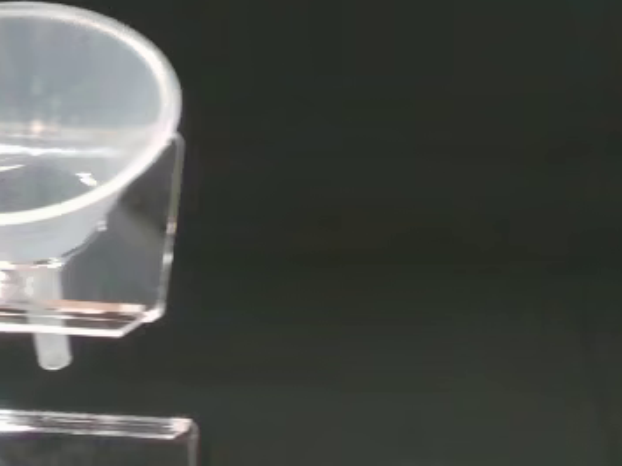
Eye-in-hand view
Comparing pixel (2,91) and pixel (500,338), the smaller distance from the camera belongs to pixel (2,91).
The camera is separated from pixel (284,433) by 18.8 inches.
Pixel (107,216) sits 12.1 inches from the camera.
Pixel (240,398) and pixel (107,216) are 7.9 inches apart.
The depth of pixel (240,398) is 19.2 inches.
